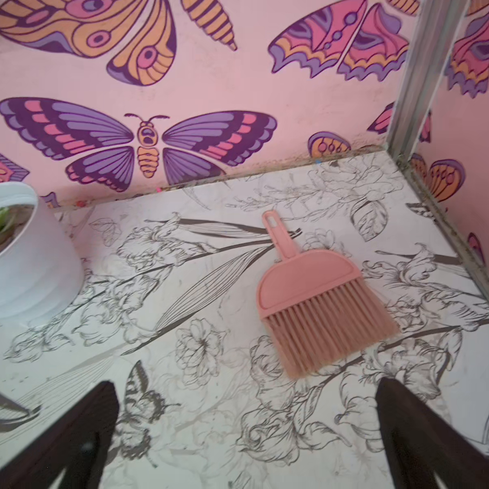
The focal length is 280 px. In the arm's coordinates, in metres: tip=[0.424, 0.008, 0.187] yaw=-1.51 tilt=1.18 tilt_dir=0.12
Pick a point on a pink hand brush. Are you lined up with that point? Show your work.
Pink hand brush: pixel (320, 296)
Going straight down, the gripper lands at: (275, 452)
Gap right in the picture: about 0.056 m
Gap up in the picture: about 0.125 m
Picture right, in the arm's axes = (cos(yaw), sin(yaw)) = (cos(-1.51), sin(-1.51)) = (0.061, -0.998)
Picture up, in the arm's axes = (-sin(yaw), cos(yaw)) = (0.998, 0.061)
Move = gap right * picture right + gap up * picture up = 0.056 * (0.061, -0.998) + 0.125 * (0.998, 0.061) = (0.128, -0.048) m
New position = tip + move = (0.424, 0.008) + (0.128, -0.048) = (0.552, -0.040) m
Length of the move = sqrt(0.128^2 + (-0.048)^2) = 0.137 m
Lined up (within 0.02 m)? 0.137 >= 0.02, so no
